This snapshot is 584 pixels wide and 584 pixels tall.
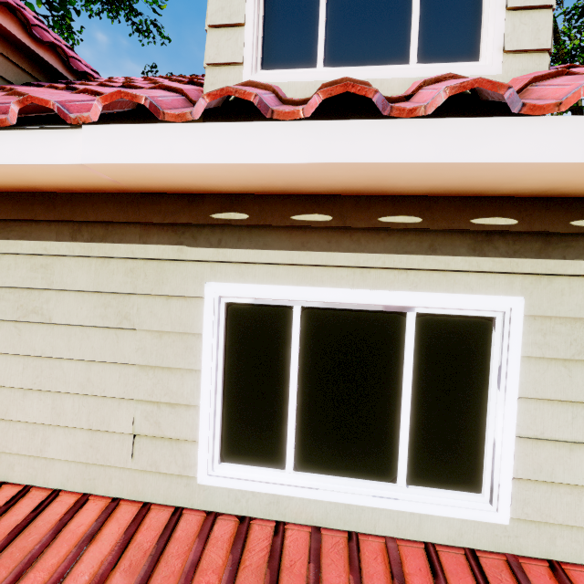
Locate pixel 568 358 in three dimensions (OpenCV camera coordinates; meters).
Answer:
(1.64, 0.39, 1.73)

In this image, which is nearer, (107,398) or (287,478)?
(287,478)

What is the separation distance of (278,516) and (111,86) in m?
3.72

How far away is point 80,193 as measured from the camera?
2.10m

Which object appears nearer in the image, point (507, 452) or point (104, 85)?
point (507, 452)

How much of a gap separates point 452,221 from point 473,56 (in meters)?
1.03

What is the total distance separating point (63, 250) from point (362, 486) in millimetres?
2653

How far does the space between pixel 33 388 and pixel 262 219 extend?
6.91 feet

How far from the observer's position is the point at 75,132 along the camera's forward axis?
5.13 ft

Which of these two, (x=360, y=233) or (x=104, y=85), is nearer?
(x=360, y=233)

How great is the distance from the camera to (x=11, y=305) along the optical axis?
2178 millimetres

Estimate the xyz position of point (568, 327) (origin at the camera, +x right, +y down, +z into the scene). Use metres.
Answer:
(1.65, 0.21, 1.74)

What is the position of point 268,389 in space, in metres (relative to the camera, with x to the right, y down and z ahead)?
(-0.16, 0.67, 2.02)

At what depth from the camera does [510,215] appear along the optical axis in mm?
1760

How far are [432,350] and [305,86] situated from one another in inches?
74.3

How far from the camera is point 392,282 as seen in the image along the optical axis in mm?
1854

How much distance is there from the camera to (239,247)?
77.2 inches

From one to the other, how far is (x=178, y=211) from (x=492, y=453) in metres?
2.57

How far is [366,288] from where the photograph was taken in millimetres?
1870

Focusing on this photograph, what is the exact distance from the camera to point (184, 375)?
2033mm

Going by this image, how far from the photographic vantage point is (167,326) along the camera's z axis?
2.03 m
